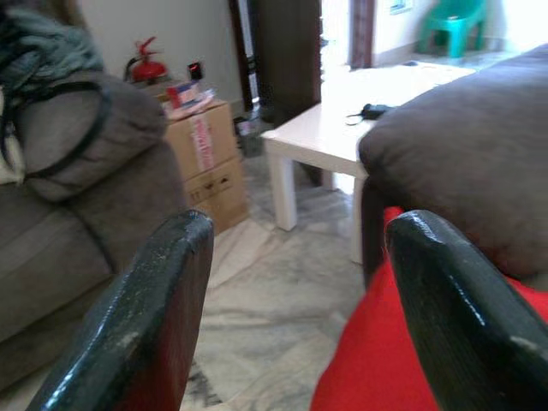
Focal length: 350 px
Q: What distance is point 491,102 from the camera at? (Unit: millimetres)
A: 461 millimetres, roughly.
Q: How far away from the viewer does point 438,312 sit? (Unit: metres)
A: Roughly 0.070 metres.
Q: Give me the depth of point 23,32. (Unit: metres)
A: It's 0.840 metres away.
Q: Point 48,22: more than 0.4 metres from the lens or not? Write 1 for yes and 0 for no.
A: 1
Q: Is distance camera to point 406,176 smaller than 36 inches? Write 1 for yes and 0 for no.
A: 1
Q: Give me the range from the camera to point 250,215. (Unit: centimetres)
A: Depth: 124.1 centimetres.
